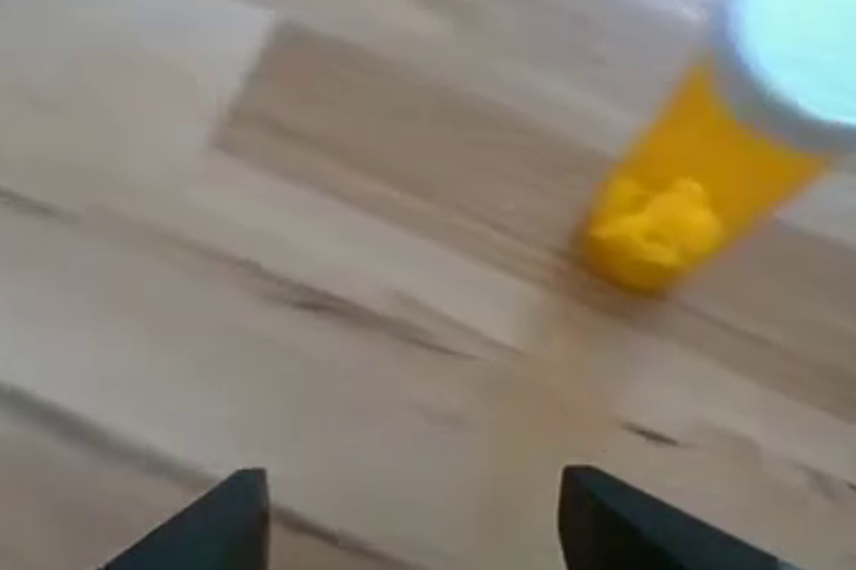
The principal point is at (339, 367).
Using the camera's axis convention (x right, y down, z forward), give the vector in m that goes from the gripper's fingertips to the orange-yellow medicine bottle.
0.043, -0.052, -0.023
